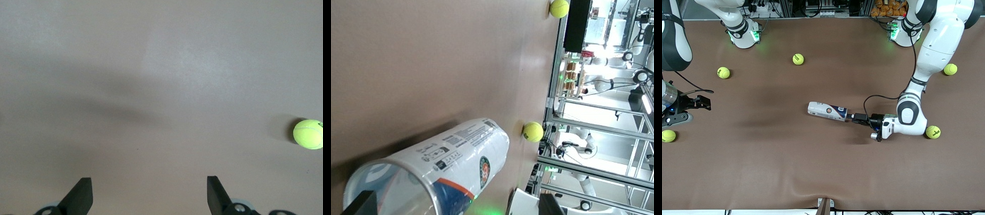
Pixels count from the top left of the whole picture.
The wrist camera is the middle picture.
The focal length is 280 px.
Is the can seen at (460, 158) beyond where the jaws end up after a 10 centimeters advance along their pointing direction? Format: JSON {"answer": false}
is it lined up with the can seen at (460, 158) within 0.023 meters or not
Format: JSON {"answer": true}
